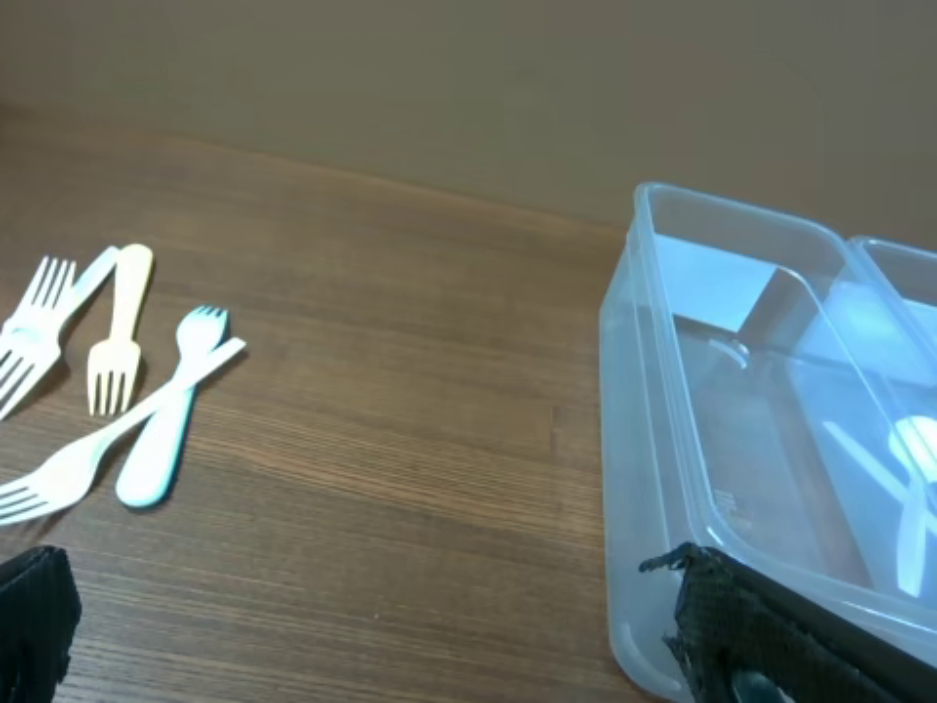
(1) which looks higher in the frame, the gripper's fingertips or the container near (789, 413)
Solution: the container near (789, 413)
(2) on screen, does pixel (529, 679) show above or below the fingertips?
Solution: below
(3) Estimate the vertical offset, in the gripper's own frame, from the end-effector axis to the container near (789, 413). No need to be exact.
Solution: 6 inches down
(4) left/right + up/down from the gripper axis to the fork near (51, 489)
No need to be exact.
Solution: 6 inches to the left / 4 inches down
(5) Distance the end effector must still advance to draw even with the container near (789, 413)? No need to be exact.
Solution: 11 inches
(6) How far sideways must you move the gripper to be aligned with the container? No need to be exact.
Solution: 11 inches to the right
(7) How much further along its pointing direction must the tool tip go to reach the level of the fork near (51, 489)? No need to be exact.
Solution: 6 inches
